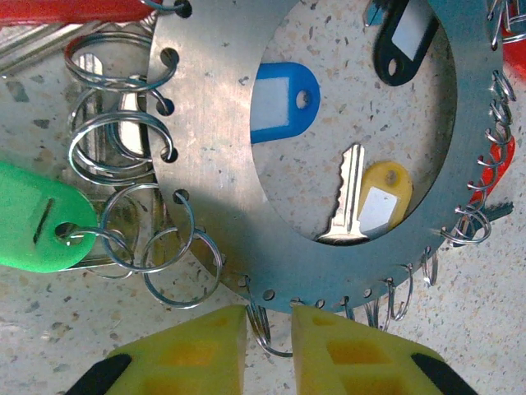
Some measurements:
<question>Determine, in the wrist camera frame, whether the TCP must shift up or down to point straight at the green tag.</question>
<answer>up</answer>
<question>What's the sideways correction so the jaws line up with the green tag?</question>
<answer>left 2.1 inches</answer>
